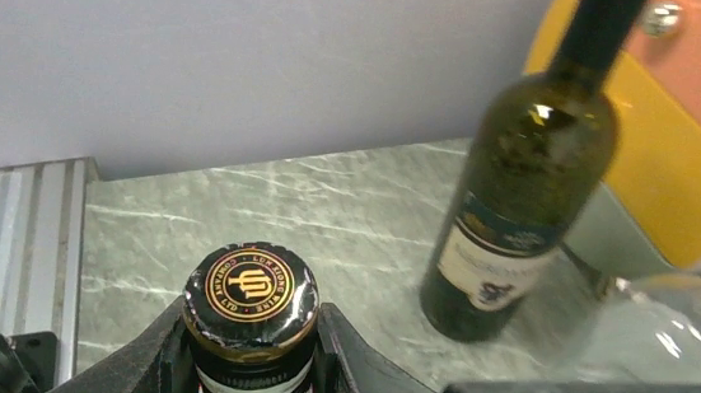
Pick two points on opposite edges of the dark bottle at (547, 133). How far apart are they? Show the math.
Real span ≈ 6.8 cm
Endpoints: (488, 108), (609, 159)
Apparent span = √((609 - 488)² + (159 - 108)²) = 131 px
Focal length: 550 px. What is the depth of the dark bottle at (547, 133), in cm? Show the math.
Distance from the camera = focal length · real span / apparent span = 550 · 6.8 / 131 = 28.5 cm
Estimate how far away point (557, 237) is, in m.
0.325
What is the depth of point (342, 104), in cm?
54.6
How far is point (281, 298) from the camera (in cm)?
11.8
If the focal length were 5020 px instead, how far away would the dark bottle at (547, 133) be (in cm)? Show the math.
Distance from the camera = focal length · real span / apparent span = 5020 · 6.8 / 131 = 260.6 cm
